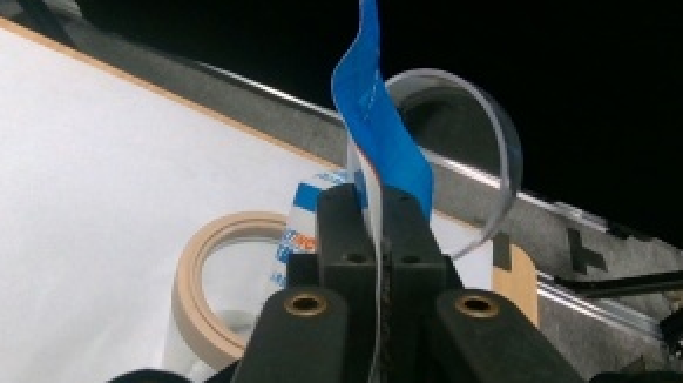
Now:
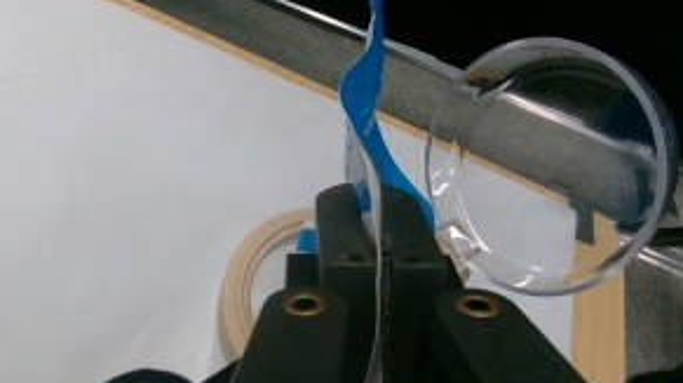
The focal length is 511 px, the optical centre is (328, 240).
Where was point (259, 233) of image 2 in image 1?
[209, 230]
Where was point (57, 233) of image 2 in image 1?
[24, 251]
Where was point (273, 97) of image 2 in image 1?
[224, 143]
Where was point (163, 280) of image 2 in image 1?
[121, 293]
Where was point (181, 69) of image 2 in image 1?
[142, 117]
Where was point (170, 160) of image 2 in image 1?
[130, 193]
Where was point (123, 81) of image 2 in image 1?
[89, 126]
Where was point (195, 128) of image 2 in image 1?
[154, 166]
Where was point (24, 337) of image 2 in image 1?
out of view
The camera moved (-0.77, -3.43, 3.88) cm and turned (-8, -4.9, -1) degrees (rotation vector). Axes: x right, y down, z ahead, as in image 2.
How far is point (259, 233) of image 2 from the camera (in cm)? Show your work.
Same point in image 1: (209, 230)
Lens distortion: small
With the camera's turn undone = (209, 230) rotated by (8, 4.9, 1) degrees = (254, 157)
Parallax in y = 157 - 233 = -76 px
Pixels from centre = 157 - 240 = -83 px
Depth = (focal length × move down - pixels from centre × move ahead) / parallax = (511 × (-3.43) - (-83) × 3.88) / (-76) = (-1752.73 - (-322.04)) / (-76) = -1430.69 / (-76) = 18.8 cm
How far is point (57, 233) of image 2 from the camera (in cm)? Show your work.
Same point in image 1: (24, 251)
Lens distortion: small
With the camera's turn undone = (24, 251) rotated by (8, 4.9, 1) degrees = (79, 176)
Parallax in y = 176 - 233 = -57 px
Pixels from centre = 176 - 240 = -64 px
Depth = (focal length × move down - pixels from centre × move ahead) / parallax = (511 × (-3.43) - (-64) × 3.88) / (-57) = (-1752.73 - (-248.32)) / (-57) = -1504.41 / (-57) = 26.4 cm
